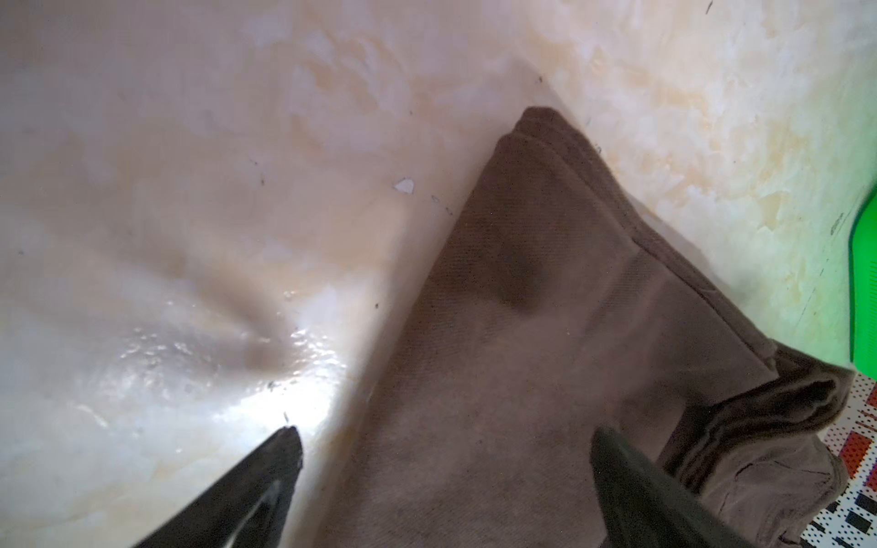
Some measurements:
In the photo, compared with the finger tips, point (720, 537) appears lower.
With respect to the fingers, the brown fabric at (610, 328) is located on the right.
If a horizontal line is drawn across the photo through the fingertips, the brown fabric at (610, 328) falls above it.
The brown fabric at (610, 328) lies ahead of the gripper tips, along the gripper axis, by 2.9 in.
